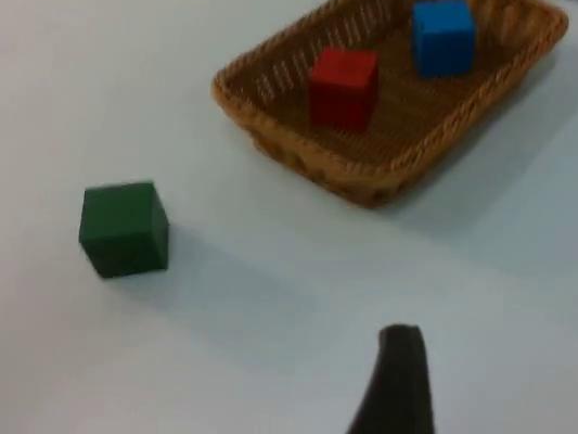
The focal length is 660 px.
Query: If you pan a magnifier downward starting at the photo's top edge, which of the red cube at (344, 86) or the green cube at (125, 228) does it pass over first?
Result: the red cube
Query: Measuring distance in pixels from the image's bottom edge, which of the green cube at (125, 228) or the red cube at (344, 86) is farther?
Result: the red cube
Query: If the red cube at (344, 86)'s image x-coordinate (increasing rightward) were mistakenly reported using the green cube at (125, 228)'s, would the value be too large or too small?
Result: too small
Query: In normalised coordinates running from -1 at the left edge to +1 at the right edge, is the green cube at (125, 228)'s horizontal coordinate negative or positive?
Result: negative
